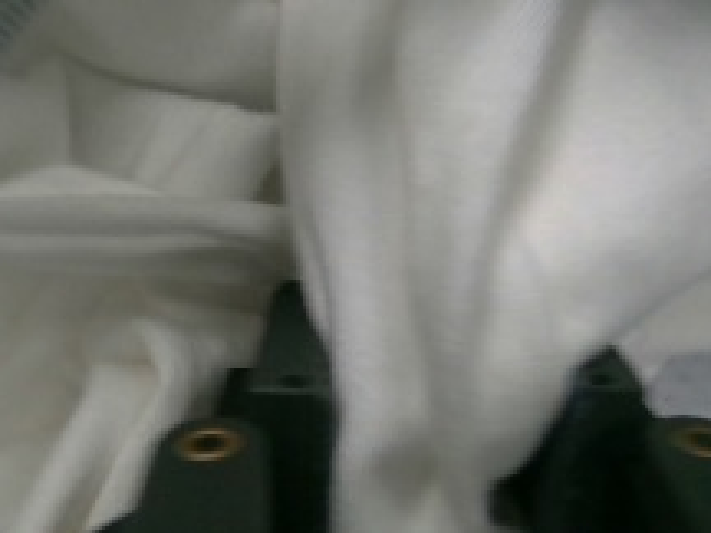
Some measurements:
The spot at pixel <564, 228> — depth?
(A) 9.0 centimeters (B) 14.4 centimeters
A
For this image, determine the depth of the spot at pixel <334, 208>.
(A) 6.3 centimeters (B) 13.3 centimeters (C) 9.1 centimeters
C
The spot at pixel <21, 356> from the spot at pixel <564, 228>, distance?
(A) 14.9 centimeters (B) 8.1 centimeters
B
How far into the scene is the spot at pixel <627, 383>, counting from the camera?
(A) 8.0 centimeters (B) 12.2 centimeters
A
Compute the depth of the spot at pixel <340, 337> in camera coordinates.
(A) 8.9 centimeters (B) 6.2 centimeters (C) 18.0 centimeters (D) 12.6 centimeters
A
